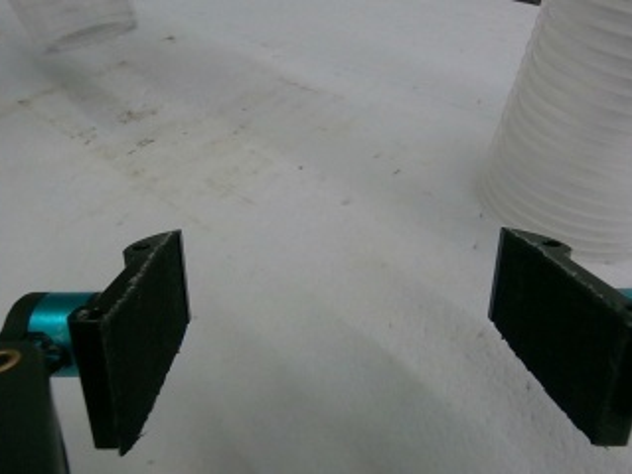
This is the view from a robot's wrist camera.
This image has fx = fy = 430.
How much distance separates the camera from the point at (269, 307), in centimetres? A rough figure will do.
I'd estimate 15 centimetres.
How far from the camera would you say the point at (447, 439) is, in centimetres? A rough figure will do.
12 centimetres or so.
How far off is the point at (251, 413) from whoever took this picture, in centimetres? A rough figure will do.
That's 12 centimetres.
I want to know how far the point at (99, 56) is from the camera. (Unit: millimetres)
I'd say 292 millimetres.
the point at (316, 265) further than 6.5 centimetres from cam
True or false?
true
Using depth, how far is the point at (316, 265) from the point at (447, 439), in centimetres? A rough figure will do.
My estimate is 7 centimetres.
